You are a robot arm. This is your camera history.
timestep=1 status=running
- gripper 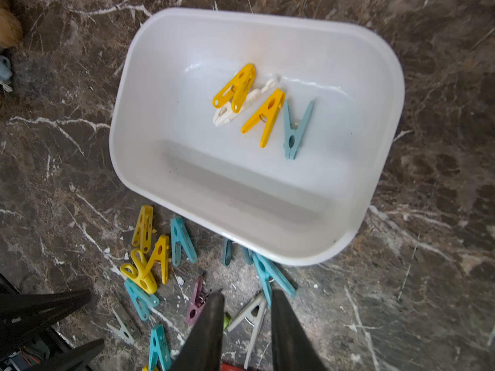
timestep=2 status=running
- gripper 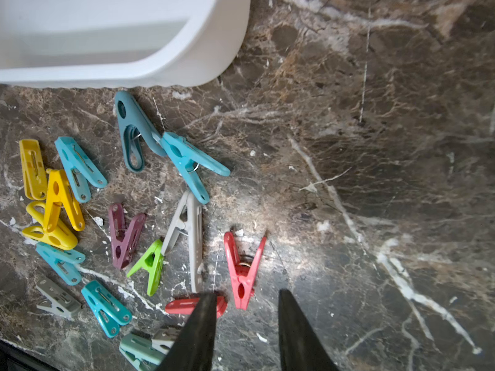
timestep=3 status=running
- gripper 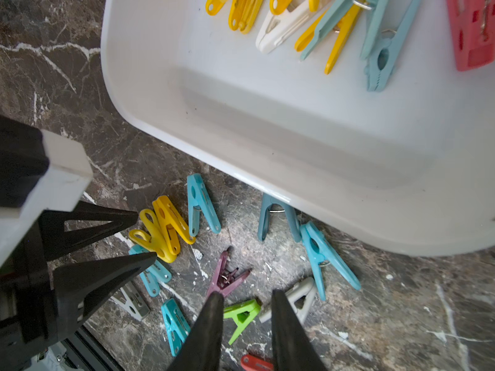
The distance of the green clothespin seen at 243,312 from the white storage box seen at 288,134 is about 6 in.
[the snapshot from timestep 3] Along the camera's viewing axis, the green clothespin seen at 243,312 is 8 in out.
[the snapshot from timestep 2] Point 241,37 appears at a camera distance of 5 in.
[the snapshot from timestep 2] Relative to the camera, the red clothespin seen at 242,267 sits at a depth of 6 in.
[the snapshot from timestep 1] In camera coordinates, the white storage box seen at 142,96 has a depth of 9 in.
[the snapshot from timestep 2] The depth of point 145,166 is 7 in.
